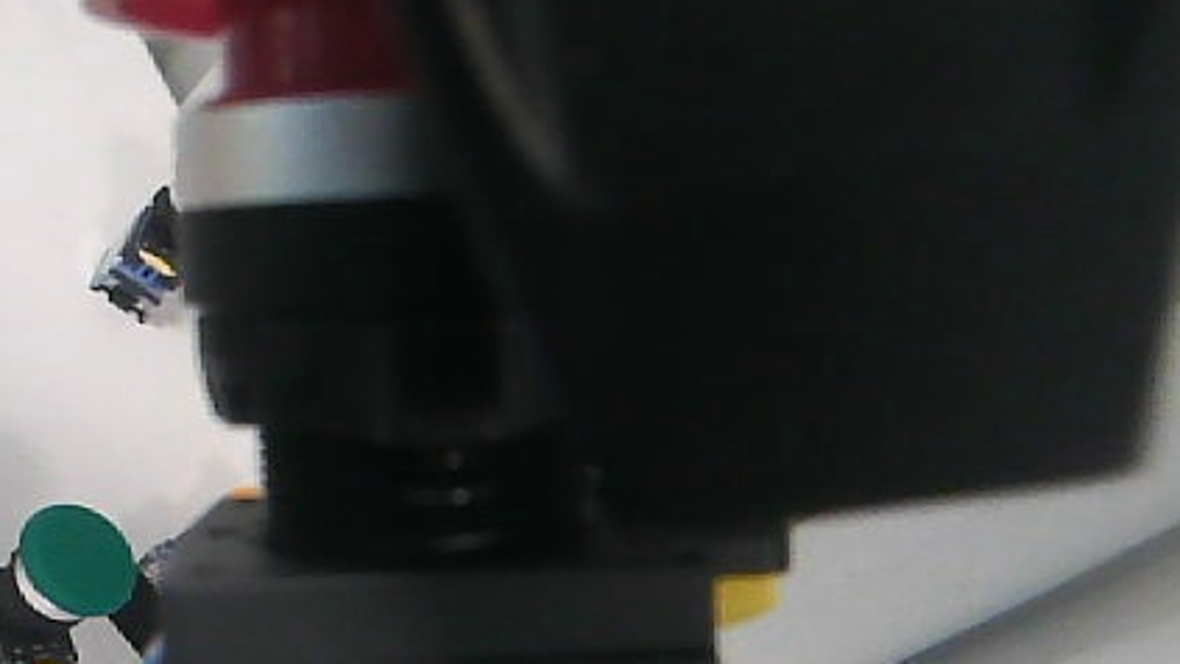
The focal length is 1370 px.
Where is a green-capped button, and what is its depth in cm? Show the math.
Position in the image: (79, 562)
Edges: (34, 515), (120, 602)
Span in the image = sqrt((120 - 34)**2 + (602 - 515)**2) = 122 px
True span ~ 3.8 cm
Depth = focal length * true span / span in the image = 1370 * 3.8 / 122 = 42.7 cm
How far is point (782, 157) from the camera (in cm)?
5.3
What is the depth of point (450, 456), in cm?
8.6
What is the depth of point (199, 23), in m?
0.089
